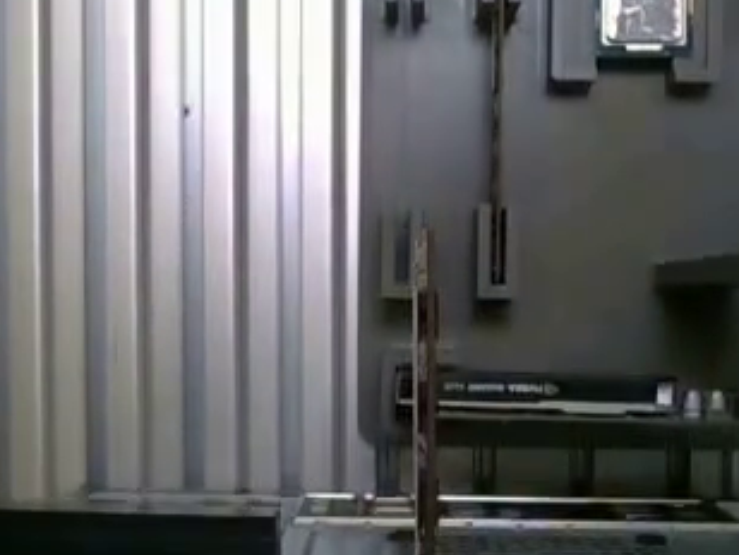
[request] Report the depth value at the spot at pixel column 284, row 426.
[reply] approx. 37.7 cm
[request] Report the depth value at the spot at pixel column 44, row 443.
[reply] approx. 37.6 cm
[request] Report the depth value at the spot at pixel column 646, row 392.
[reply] approx. 30.1 cm
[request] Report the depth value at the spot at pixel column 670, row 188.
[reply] approx. 37.5 cm
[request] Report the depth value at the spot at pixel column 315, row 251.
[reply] approx. 38.0 cm
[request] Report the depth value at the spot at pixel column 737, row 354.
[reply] approx. 37.3 cm
